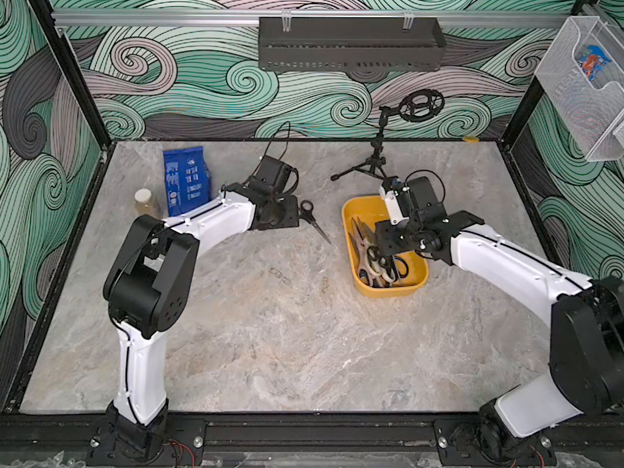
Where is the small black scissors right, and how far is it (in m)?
(310, 218), 1.061 m
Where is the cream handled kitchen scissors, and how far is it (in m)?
(360, 246), 0.989 m
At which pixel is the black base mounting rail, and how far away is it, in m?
(4, 440), 0.758 m
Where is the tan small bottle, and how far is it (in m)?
(142, 197), 0.975 m
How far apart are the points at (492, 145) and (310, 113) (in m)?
0.534
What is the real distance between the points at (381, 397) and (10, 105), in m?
0.932
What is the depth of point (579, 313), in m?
0.444
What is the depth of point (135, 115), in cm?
121.5
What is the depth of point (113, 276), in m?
0.542
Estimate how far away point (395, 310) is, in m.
0.911
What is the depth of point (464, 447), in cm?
73.4
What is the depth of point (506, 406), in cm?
62.8
